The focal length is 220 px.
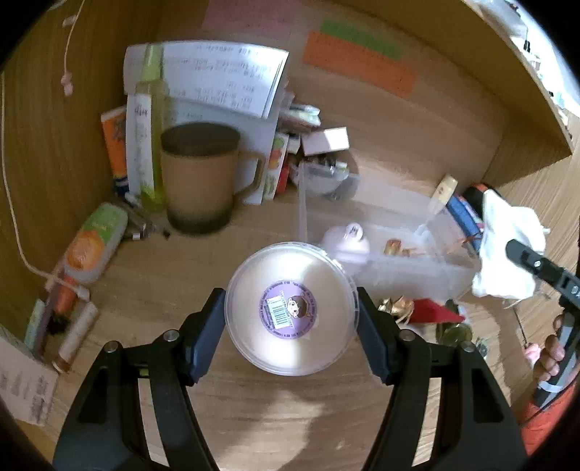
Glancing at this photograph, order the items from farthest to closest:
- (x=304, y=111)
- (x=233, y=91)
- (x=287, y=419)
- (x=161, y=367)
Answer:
(x=304, y=111), (x=233, y=91), (x=287, y=419), (x=161, y=367)

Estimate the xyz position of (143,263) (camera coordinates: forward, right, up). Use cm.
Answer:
(20.7, -16.3, -3.2)

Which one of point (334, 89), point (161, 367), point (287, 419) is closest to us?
point (161, 367)

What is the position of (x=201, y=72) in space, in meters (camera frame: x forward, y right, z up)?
(0.169, -0.090, 0.165)

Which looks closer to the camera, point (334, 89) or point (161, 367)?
point (161, 367)

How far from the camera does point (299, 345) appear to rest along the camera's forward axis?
0.318 ft

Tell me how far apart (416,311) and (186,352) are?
218mm

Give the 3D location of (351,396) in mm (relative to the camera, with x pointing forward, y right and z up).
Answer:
(156, 54, -145)

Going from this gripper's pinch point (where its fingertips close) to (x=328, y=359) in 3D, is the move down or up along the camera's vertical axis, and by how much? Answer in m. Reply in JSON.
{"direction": "down", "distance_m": 0.024}

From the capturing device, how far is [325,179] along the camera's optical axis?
310mm

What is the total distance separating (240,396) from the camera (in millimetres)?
142

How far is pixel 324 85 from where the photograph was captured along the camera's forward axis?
314mm

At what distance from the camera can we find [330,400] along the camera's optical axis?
15.2cm

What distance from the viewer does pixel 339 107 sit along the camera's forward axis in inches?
13.39

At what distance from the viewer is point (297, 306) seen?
9.8cm

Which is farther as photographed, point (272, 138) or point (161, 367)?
point (272, 138)

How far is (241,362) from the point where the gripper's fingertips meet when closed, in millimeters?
91

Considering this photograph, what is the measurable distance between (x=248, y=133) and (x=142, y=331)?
246mm

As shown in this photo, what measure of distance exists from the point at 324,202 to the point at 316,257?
24.9cm

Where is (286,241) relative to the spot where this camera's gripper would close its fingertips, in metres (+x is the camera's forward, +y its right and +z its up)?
(0.155, -0.005, 0.027)

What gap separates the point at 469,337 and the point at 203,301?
289 millimetres

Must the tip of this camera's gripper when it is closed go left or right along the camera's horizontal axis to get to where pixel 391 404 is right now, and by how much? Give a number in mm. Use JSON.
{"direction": "right", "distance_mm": 29}

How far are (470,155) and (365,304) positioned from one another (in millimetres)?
542

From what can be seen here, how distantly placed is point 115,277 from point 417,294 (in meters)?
0.355

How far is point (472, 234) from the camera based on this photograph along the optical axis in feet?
1.128

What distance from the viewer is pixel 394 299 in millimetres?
249

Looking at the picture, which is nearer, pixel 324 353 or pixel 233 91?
pixel 324 353
